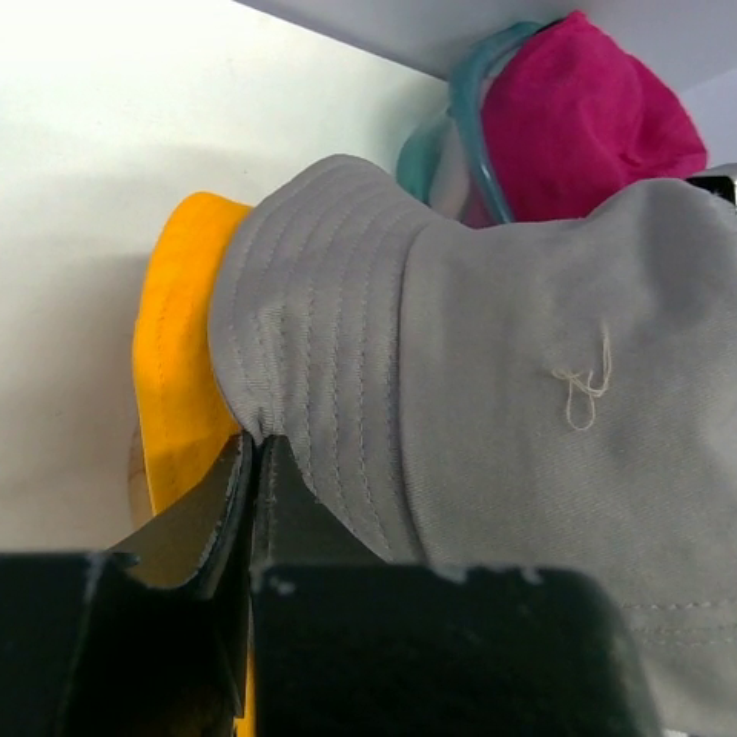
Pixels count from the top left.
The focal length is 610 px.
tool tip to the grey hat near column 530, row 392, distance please 6.4 cm
